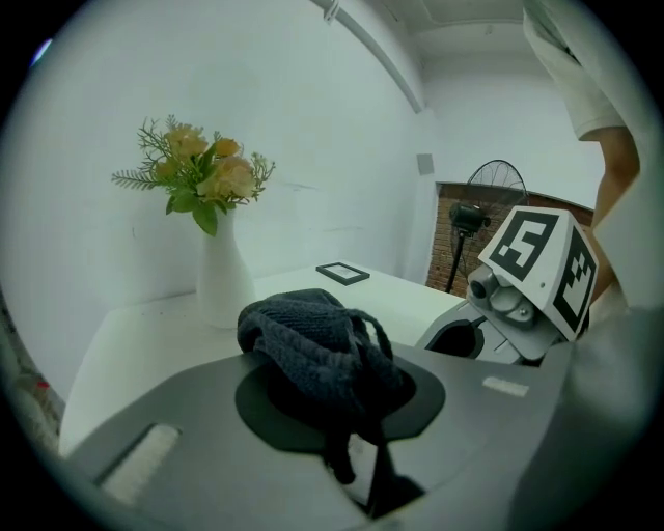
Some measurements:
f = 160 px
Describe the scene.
A dark knitted item is held up close to the camera, above a white table with a white vase of flowers and a small dark frame. To the right is a gripper-like device with black-and-white markers, with a person's arm beside it. Behind them are white walls, a black fan and a section of brick.
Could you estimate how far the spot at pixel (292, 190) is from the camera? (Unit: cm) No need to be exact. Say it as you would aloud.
forty-seven centimetres
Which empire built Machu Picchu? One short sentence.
The Inca Empire built Machu Picchu.
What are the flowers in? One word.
Vase
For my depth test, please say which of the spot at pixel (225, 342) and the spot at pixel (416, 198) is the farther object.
the spot at pixel (416, 198)
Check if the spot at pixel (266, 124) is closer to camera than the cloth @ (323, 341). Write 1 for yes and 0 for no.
0
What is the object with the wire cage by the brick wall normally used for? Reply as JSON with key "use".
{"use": "blowing air to cool a room"}
